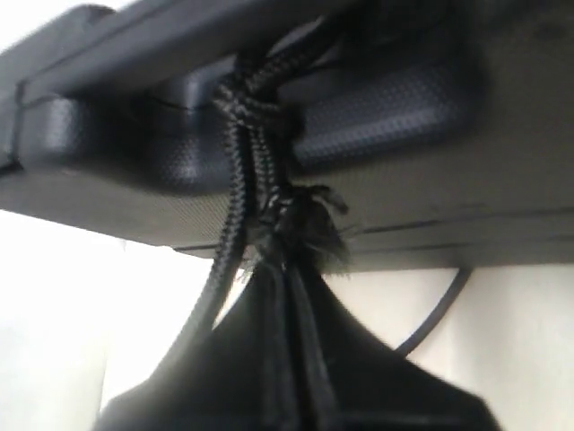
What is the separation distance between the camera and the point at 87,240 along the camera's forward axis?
0.42 m

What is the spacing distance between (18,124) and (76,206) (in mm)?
38

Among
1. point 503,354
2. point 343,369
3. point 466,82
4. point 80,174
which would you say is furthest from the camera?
point 503,354

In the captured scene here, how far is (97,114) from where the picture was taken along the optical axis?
0.12 metres

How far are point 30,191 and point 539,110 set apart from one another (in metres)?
0.14

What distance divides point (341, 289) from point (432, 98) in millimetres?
215

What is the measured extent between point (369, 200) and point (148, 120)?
73 mm

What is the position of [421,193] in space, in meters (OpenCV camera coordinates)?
(0.043, -0.001, 0.139)

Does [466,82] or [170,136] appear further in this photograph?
[170,136]

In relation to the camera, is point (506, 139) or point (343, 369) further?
point (506, 139)

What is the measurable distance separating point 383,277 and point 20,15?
0.39m

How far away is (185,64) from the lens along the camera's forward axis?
0.342ft

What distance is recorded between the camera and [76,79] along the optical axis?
11.3 cm

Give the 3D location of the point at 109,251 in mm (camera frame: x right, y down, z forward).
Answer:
(-172, 56, 436)

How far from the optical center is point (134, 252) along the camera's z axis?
43.8 cm

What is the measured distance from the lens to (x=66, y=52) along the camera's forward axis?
0.390 ft

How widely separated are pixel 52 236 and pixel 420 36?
1.266 ft

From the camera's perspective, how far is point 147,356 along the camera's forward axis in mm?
385

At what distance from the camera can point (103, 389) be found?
1.341 ft

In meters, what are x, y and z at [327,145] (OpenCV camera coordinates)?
(0.011, -0.013, 0.115)

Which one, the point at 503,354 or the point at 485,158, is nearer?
the point at 485,158

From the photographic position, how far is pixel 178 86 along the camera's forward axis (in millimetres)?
128

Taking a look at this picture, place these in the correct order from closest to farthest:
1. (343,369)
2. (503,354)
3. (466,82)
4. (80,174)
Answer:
1. (343,369)
2. (466,82)
3. (80,174)
4. (503,354)
